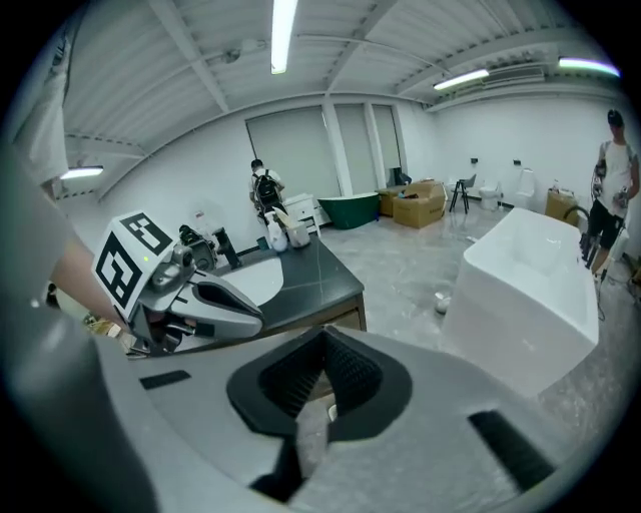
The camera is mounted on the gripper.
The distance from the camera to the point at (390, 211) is 2.9 m.
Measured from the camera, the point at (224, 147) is 2.3 m away.
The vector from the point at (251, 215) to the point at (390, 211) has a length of 2.8 m.
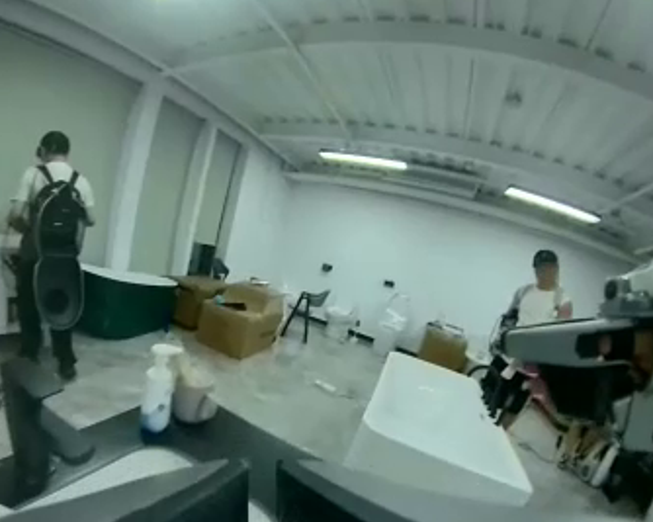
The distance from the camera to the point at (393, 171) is 4.7 m.
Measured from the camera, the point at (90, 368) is 1.6 m away.
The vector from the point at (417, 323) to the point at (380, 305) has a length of 0.6 m.
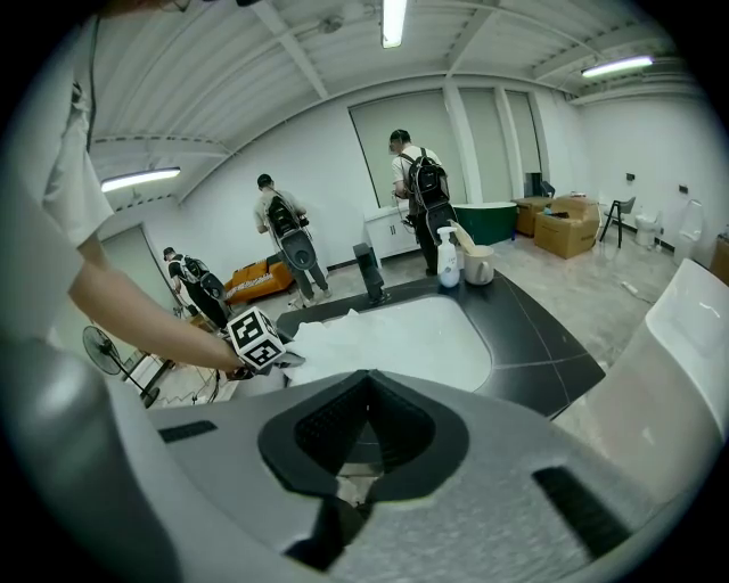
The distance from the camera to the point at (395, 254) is 2.9 m.
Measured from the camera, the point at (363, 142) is 2.3 m away.
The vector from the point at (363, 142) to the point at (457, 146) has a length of 1.5 m.
